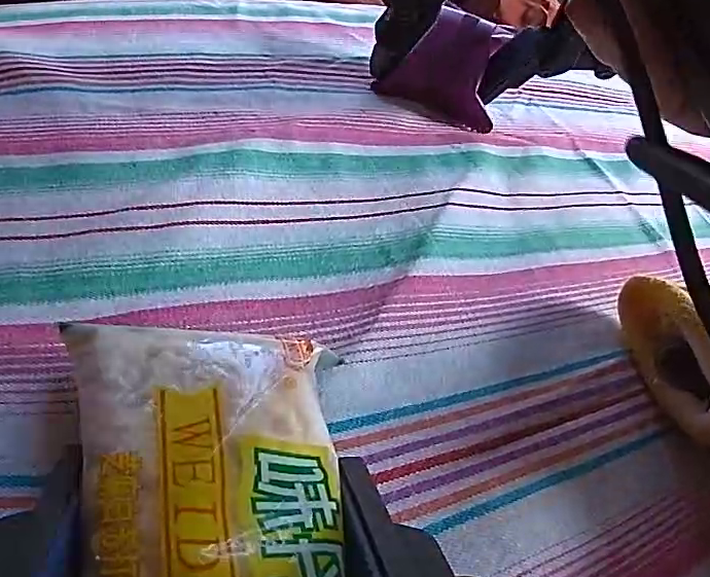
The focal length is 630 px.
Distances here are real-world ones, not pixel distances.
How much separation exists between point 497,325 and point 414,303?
0.089 ft

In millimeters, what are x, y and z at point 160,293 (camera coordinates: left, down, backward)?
(49, 1, -153)

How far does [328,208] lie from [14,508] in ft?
0.43

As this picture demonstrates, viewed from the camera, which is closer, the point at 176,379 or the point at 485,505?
the point at 176,379

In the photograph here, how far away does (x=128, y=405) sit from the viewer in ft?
0.34

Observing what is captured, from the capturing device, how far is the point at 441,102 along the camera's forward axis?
27.4 cm

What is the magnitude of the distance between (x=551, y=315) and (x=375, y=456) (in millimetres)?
87

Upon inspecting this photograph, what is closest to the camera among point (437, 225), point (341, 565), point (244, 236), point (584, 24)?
point (341, 565)

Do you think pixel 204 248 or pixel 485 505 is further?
pixel 204 248

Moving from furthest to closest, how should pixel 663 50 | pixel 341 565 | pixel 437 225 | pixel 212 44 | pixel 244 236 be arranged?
pixel 212 44 → pixel 437 225 → pixel 244 236 → pixel 663 50 → pixel 341 565

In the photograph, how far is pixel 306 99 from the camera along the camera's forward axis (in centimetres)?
24.9

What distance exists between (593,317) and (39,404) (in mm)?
172

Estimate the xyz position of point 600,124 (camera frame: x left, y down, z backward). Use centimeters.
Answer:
(-14.3, -9.1, -33.4)

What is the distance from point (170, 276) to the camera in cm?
15.8

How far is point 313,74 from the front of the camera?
266 millimetres

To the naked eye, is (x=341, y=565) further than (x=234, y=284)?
No

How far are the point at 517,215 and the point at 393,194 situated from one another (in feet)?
0.17

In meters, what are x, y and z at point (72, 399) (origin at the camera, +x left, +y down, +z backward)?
(0.060, 0.024, -0.124)

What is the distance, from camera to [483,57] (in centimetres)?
26.4

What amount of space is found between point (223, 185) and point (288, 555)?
0.13 metres

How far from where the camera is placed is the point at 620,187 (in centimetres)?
28.6

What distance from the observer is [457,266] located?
199 mm

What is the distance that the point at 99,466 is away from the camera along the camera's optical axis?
9.5 cm
